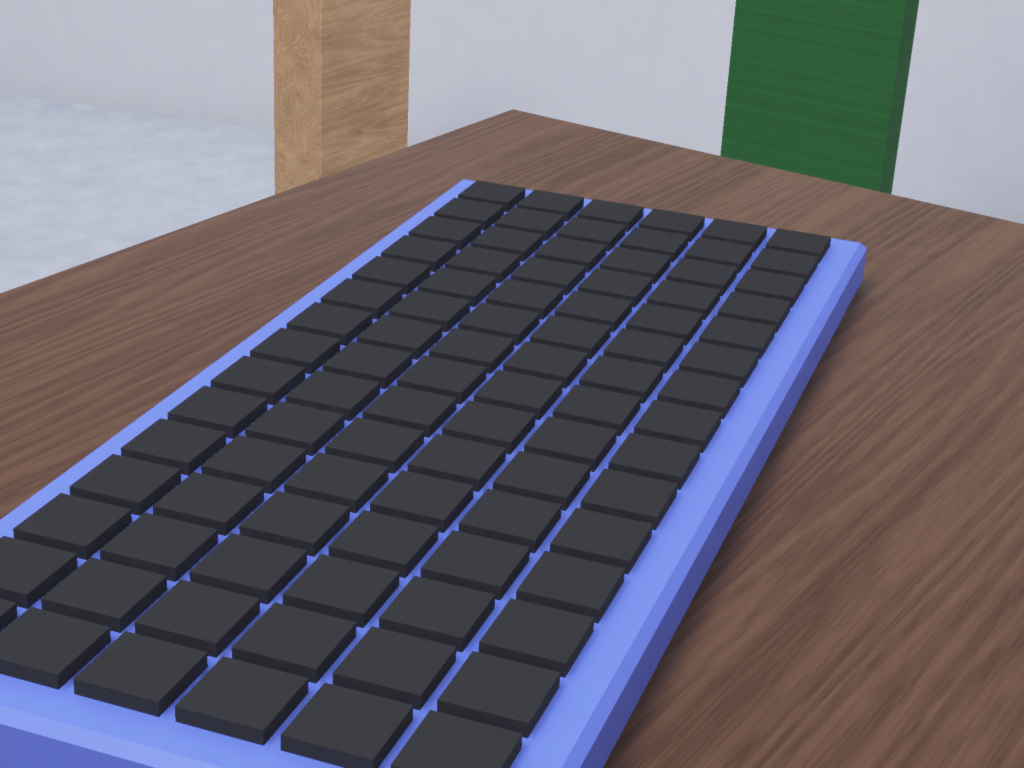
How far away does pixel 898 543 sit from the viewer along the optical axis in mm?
377

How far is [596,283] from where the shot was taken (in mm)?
464

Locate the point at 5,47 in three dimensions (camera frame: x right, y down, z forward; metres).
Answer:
(-1.162, -0.772, 3.992)

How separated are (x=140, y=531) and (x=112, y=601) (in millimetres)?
25

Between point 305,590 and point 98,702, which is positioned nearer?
point 98,702

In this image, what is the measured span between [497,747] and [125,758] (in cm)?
5.9

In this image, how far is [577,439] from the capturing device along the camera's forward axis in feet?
1.238

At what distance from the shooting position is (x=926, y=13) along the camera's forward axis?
3.371m

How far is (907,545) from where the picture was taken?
376mm

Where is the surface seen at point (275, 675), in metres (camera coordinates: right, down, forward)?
(-0.039, 0.049, 0.290)

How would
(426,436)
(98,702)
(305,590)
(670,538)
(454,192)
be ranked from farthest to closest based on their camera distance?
(454,192), (426,436), (670,538), (305,590), (98,702)

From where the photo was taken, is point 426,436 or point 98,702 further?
point 426,436

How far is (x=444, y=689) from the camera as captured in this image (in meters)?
0.294

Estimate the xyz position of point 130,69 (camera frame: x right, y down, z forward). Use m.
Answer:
(-0.860, -0.709, 3.921)

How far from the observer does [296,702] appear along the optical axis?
0.942 ft

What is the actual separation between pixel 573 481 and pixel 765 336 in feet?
0.319

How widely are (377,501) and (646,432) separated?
6.8 centimetres

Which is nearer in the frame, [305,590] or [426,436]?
[305,590]

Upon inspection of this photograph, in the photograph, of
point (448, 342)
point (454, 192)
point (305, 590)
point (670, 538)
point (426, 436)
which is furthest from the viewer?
point (454, 192)

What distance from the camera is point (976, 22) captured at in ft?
10.991

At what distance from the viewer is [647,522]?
0.348m

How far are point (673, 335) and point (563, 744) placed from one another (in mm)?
173
